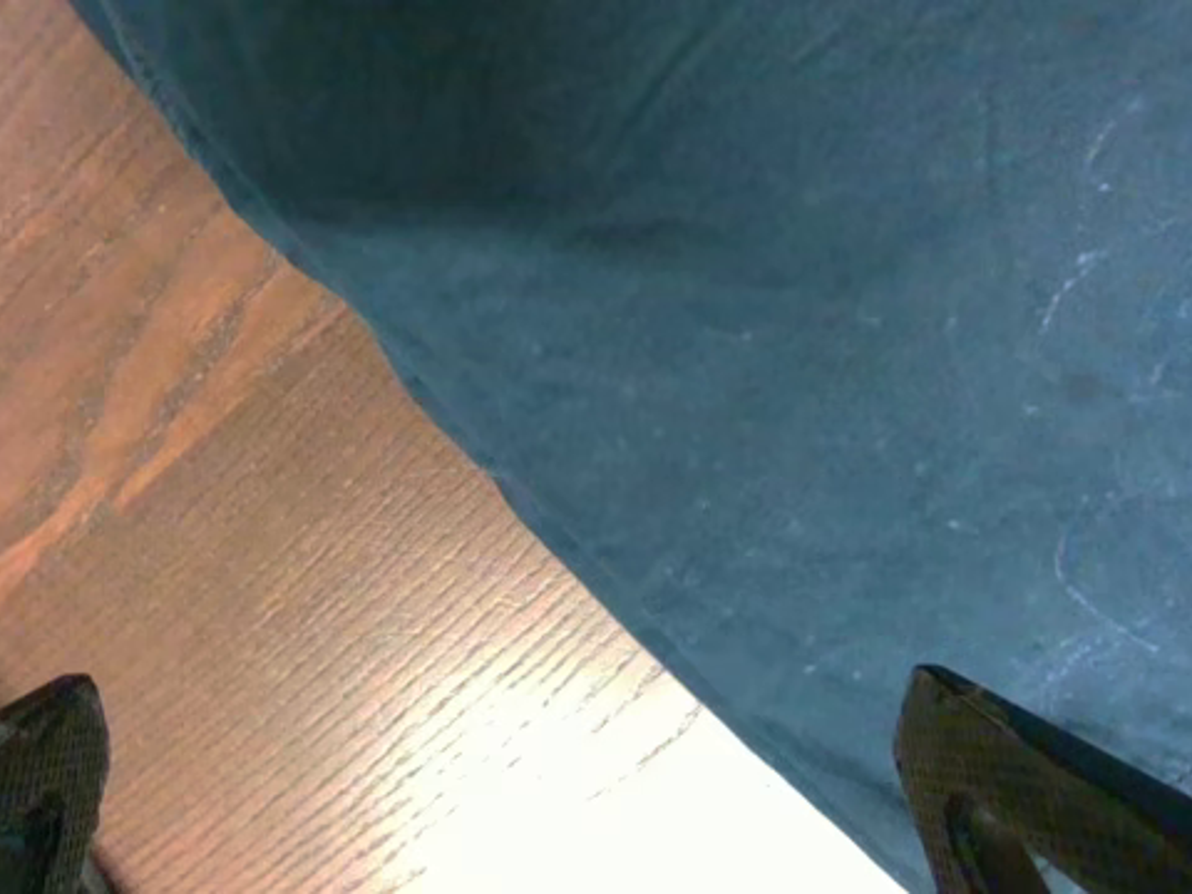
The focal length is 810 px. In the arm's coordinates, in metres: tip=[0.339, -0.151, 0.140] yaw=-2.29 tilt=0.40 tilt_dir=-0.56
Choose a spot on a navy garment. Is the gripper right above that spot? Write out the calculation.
Navy garment: at (813, 271)
Where the gripper would land: (530, 540)
Offset right in the image ~ 0.077 m
Offset up in the image ~ 0.078 m
Image right, in the arm's axes = (cos(yaw), sin(yaw)) = (cos(-2.29), sin(-2.29)) = (-0.659, -0.752)
Image up, in the arm's axes = (-sin(yaw), cos(yaw)) = (0.752, -0.659)
Move = offset right * image right + offset up * image up = 0.077 * (-0.659, -0.752) + 0.078 * (0.752, -0.659) = (0.008, -0.109) m
New position = tip + move = (0.339, -0.151) + (0.008, -0.109) = (0.347, -0.260) m
Length of the move = sqrt(0.008**2 + (-0.109)**2) = 0.109 m
Lined up (within 0.02 m)? 0.109 >= 0.02, so no
